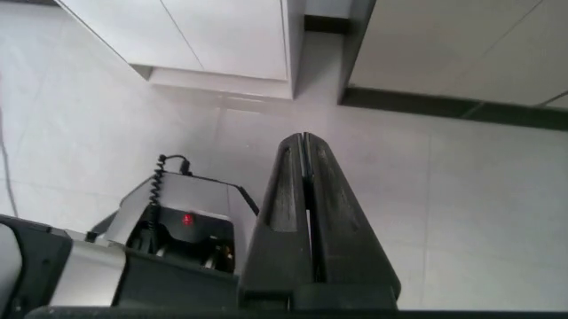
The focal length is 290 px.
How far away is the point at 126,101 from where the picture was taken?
107.7cm

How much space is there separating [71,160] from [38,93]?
0.960 feet

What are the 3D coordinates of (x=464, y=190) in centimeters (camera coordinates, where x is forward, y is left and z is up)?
(95.6, -61.2, -10.8)

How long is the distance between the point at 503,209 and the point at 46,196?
5.257 ft

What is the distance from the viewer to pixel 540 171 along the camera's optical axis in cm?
93.8

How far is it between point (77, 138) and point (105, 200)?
0.26 meters

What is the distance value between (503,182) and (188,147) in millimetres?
1086

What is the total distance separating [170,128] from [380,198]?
78.2 cm

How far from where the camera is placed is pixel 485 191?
37.50 inches

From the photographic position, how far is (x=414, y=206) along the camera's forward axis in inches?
38.04

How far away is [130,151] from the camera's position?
3.492 ft

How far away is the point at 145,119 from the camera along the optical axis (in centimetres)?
106.7

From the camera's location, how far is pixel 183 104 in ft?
3.51

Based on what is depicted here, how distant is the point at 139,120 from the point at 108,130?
0.12 m

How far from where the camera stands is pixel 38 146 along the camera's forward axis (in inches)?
42.62

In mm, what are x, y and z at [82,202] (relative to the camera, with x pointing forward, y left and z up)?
(1056, 723, -160)

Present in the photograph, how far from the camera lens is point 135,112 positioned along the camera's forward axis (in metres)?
1.07

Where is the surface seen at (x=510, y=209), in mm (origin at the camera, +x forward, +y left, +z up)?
(942, -757, -168)
